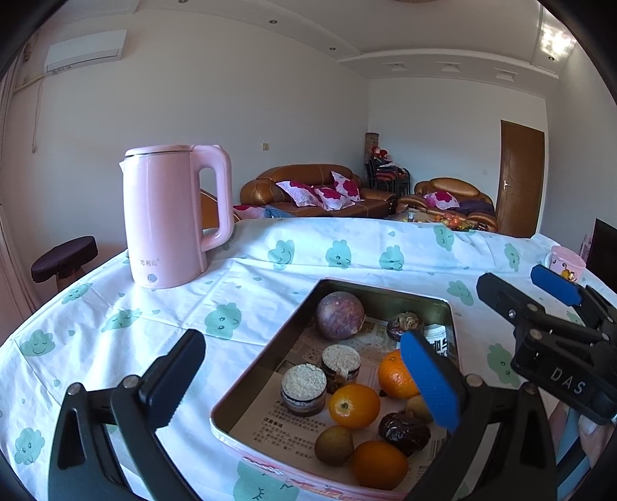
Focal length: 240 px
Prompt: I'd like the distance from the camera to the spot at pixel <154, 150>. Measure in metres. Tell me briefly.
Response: Roughly 0.256 meters.

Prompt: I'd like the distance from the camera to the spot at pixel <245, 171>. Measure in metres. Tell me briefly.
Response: Roughly 2.428 meters.

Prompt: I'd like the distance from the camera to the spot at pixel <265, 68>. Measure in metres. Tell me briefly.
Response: Roughly 2.109 meters.

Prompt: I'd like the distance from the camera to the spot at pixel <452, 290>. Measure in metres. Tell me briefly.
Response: Roughly 0.314 meters.

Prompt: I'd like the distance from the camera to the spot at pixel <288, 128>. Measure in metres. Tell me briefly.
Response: Roughly 2.671 meters.

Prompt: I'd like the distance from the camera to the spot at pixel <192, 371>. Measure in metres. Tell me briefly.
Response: Roughly 0.082 meters.

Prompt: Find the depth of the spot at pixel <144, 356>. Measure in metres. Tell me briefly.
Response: Looks like 0.195 meters.

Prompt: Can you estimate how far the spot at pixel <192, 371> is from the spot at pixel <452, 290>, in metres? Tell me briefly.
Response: About 0.363 meters, straight-line.

